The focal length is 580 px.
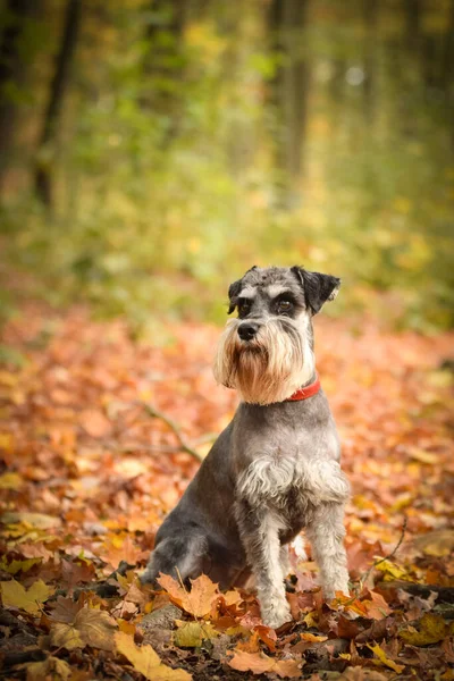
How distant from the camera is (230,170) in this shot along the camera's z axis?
14312 mm

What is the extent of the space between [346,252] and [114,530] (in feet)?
36.5

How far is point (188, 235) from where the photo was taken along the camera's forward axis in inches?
464

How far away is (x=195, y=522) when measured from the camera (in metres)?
3.72

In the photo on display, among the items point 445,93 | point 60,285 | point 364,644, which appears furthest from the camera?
point 445,93

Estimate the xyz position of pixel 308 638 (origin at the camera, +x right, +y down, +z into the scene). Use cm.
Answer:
(42, 154, 301)

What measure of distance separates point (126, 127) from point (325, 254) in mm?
4953

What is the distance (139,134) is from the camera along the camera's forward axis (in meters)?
10.6

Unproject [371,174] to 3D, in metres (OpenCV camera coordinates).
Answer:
(4.24, -4.87, 17.06)

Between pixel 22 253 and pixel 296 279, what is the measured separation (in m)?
13.4

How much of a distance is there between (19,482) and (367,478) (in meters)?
3.22

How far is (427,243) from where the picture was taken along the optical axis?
591 inches

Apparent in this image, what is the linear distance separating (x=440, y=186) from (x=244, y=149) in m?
5.75

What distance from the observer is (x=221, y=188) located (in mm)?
11609

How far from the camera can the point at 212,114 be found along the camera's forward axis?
11344 mm

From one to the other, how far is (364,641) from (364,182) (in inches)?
621

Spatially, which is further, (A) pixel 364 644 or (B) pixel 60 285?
(B) pixel 60 285

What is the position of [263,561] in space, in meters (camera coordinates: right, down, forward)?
(0.21, 1.25, 3.31)

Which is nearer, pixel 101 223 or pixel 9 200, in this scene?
pixel 101 223

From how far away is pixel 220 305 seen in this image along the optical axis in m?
11.3

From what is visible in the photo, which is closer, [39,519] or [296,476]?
[296,476]

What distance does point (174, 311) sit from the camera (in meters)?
11.8

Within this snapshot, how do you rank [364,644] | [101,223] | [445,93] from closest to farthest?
[364,644] < [101,223] < [445,93]
